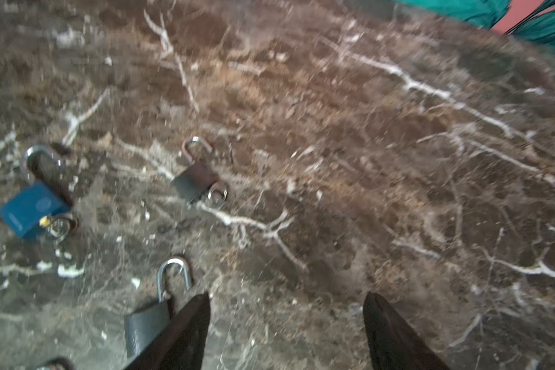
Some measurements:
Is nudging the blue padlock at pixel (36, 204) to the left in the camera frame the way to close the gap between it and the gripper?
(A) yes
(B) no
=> (B)
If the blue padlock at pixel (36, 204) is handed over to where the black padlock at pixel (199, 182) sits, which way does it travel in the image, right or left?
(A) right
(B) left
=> (A)
